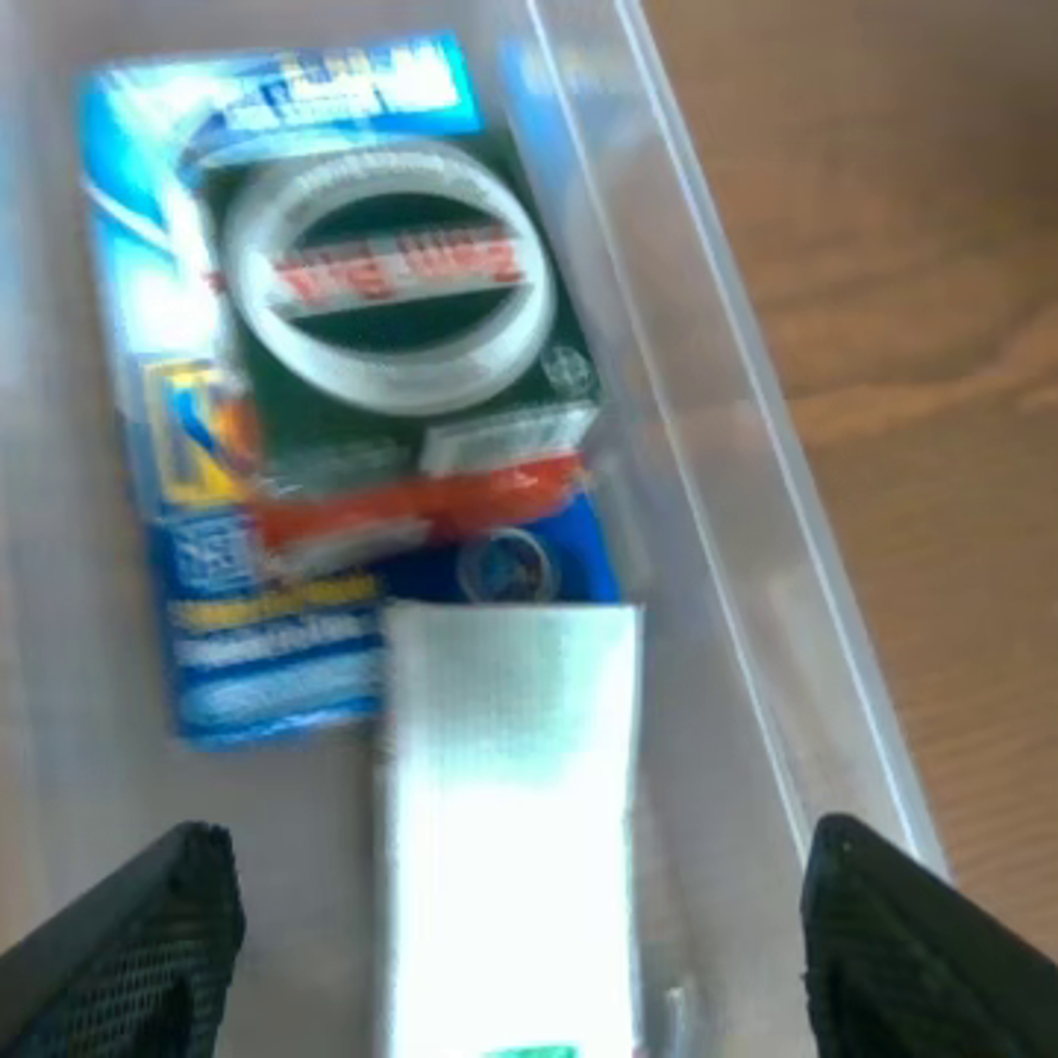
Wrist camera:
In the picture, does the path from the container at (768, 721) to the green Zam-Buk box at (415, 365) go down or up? up
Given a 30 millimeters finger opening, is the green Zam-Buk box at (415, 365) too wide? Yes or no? Yes.
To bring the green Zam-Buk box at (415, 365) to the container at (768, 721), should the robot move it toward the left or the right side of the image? right
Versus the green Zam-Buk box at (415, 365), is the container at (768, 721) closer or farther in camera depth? farther
